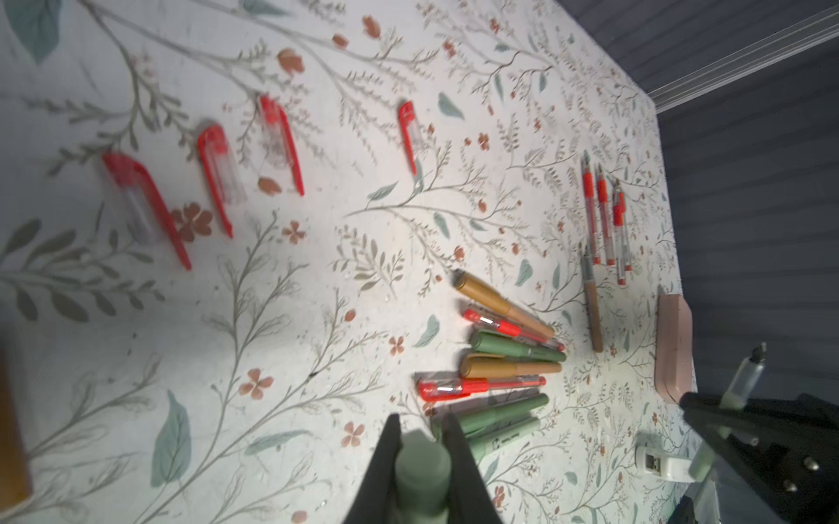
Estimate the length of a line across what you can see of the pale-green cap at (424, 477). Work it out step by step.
Real size ≈ 1.2 cm
Edge pixels: (394, 475), (450, 479)
Apparent size = √((450 - 394)² + (479 - 475)²) = 56 px
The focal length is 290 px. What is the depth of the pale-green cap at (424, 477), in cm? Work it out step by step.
Depth = focal length · real size / apparent size = 290 · 1.2 / 56 = 6.2 cm
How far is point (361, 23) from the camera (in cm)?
20.8
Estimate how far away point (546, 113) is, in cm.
35.6
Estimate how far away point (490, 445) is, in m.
0.221
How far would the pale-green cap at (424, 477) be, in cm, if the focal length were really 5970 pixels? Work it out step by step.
Depth = focal length · real size / apparent size = 5970 · 1.2 / 56 = 127.9 cm
